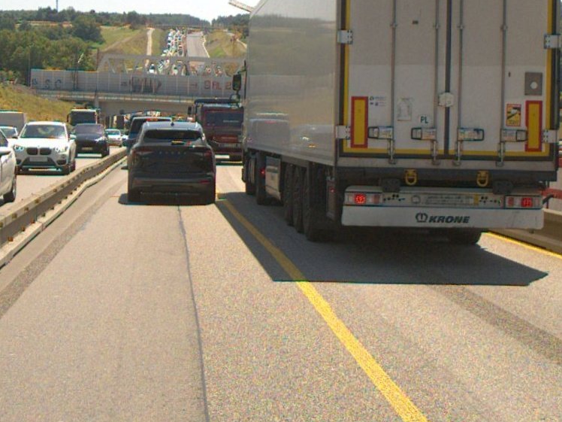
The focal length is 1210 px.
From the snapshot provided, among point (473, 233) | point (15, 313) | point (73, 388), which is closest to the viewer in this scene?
point (73, 388)

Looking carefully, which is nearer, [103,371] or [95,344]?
[103,371]

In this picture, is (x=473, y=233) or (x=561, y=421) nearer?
(x=561, y=421)

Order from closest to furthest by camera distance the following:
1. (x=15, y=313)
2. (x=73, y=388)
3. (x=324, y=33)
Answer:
(x=73, y=388) < (x=15, y=313) < (x=324, y=33)

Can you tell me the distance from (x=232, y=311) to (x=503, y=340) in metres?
2.26

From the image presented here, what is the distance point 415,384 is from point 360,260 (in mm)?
6907

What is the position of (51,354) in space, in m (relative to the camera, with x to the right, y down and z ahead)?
(-1.53, 0.91, 8.05)

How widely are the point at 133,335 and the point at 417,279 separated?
464cm

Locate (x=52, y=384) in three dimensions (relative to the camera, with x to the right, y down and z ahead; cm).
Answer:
(-135, 98, 719)

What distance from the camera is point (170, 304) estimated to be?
10527 millimetres

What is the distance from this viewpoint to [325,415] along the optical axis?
6.58 meters

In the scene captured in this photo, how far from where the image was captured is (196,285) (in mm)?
11794

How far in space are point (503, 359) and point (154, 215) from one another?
1277cm

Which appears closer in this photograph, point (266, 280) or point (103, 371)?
point (103, 371)

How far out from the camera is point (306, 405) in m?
6.86

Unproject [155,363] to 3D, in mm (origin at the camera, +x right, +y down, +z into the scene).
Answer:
(-822, 953, 8005)

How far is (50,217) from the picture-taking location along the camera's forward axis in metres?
18.4

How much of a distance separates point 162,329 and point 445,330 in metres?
2.20

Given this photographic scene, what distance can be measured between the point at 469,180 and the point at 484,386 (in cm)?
834

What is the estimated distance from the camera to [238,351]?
27.6 feet

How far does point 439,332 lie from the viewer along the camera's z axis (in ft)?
31.5

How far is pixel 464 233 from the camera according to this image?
16837 mm

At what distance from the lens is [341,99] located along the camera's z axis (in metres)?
13.6
